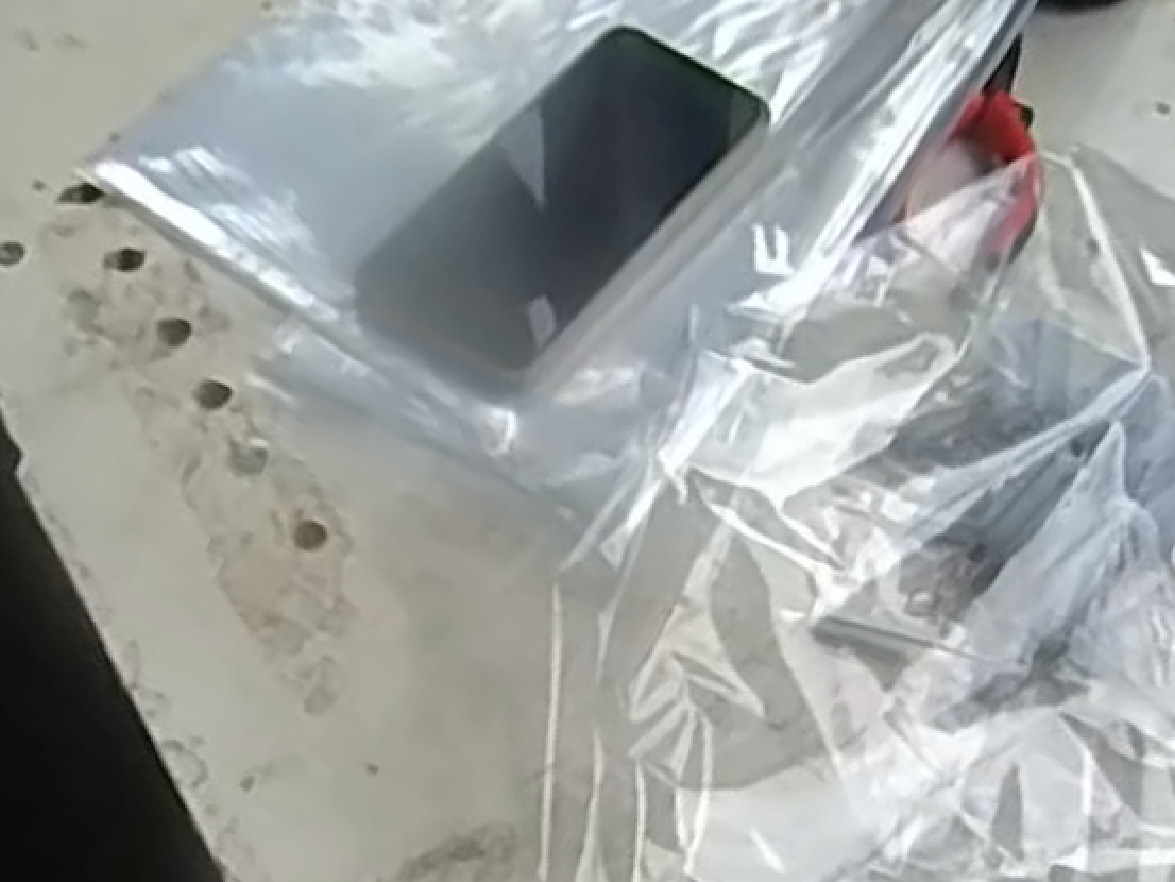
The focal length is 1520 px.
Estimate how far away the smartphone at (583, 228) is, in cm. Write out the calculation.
Edge pixels: (693, 57), (409, 352)
Physical size across the view ≈ 15.1 cm
Apparent size = √((693 − 409)² + (352 − 57)²) = 409 px
Distance from the camera = focal length × physical size ÷ apparent size = 1520 × 15.1 ÷ 409 = 56.1 cm
